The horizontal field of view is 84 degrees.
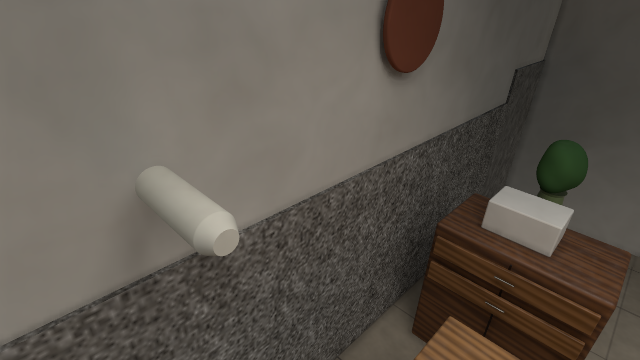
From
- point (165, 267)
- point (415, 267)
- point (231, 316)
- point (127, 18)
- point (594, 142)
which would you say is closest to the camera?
point (127, 18)

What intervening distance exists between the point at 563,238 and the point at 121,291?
2085 mm

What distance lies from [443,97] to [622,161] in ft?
7.353

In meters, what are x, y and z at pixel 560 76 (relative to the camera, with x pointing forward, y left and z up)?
(3.275, -2.199, 0.946)

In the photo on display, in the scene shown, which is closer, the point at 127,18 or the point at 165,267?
the point at 127,18

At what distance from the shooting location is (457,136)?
240.9 cm

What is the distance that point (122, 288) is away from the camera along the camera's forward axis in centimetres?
101.7

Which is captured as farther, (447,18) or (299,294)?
(447,18)

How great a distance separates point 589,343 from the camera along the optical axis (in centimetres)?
164.0

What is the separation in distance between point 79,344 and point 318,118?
1.016 meters

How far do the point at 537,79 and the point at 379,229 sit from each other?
246.2 cm

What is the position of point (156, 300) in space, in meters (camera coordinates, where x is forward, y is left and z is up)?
(1.098, 0.501, -0.369)

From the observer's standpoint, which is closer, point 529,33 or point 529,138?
point 529,33

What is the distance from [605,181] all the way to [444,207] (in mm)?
1766

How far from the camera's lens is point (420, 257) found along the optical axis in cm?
275.3

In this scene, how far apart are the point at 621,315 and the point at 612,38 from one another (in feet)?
7.206

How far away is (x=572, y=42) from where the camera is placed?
3.136 metres

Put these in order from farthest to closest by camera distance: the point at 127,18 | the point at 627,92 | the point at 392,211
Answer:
the point at 627,92 > the point at 392,211 > the point at 127,18

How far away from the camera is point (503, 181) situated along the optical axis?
3.832 metres

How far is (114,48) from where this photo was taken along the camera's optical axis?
794 millimetres

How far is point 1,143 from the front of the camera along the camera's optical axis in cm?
71.2

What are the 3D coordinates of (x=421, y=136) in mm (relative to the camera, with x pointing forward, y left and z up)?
(2061, -584, 250)

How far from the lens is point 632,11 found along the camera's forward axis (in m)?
2.815
